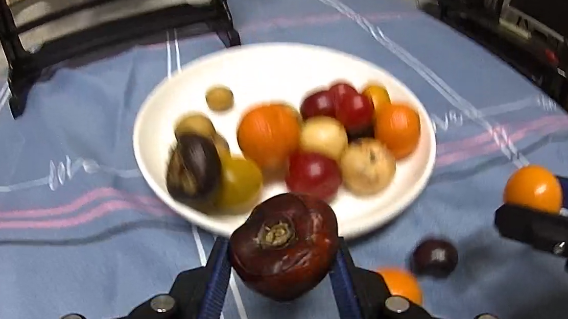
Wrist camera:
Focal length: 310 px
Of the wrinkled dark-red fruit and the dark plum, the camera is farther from the dark plum.
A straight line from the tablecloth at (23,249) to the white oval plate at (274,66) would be 12.4 inches long.
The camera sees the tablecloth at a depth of 7.2 inches.
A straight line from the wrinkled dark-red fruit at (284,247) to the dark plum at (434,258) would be 4.8 inches long.
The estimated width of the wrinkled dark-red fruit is 1.4 inches.
